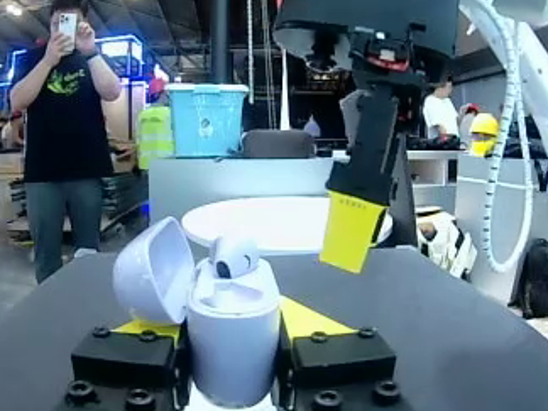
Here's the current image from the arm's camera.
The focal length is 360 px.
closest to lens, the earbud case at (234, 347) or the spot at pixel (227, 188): the earbud case at (234, 347)
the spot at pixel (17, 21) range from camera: 4.4 m
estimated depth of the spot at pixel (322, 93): 5.2 m
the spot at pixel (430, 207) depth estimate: 2.3 m
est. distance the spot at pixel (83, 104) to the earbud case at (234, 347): 1.5 m
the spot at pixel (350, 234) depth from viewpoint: 0.2 m
